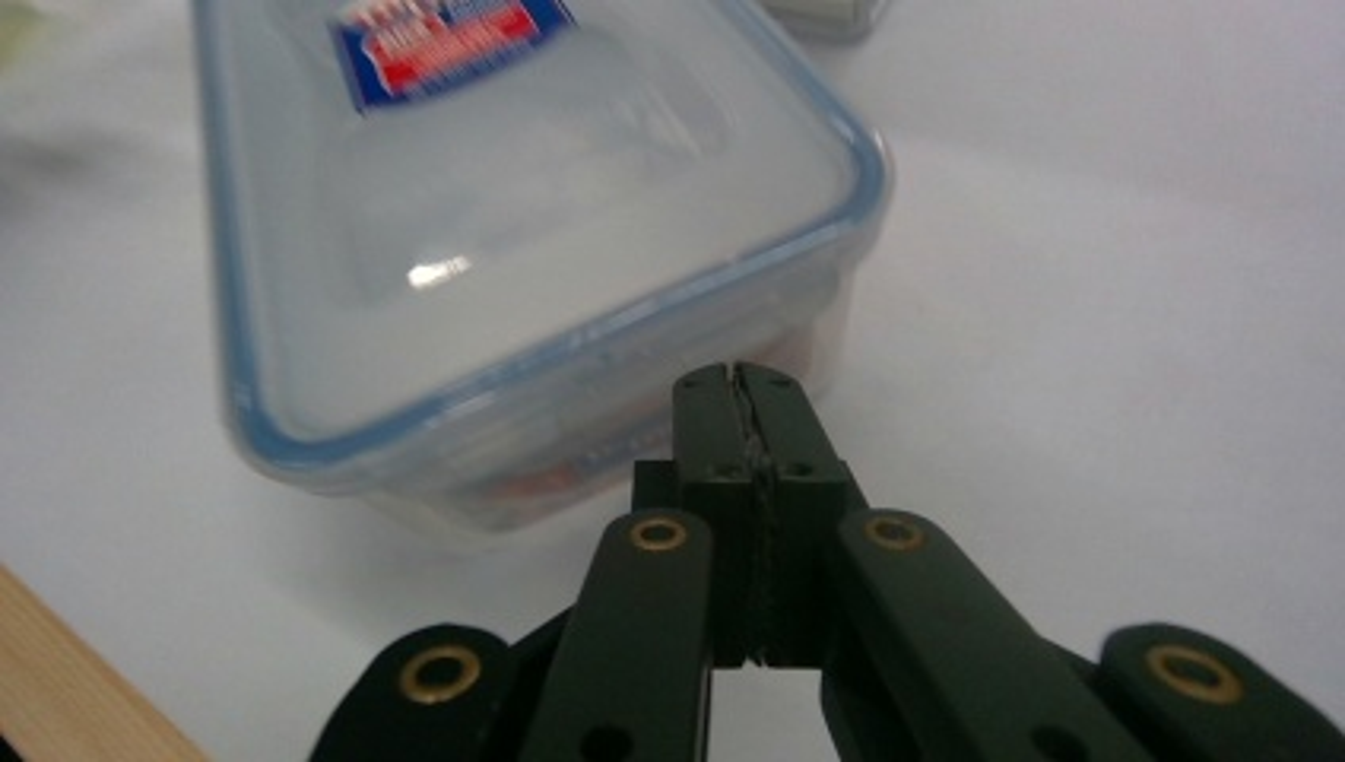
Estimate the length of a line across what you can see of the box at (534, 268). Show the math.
True size ≈ 12.1 cm
Opposite edges: (217, 268), (854, 268)
Size in pixels = 854 - 217 = 637 px
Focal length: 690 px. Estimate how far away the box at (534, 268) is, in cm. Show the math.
Depth = focal length * true size / size in pixels = 690 * 12.1 / 637 = 13.1 cm
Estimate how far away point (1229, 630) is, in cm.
13.6
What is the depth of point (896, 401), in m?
0.173
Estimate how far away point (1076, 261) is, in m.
0.185
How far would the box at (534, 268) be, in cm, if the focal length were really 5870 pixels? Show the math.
Depth = focal length * true size / size in pixels = 5870 * 12.1 / 637 = 111.5 cm
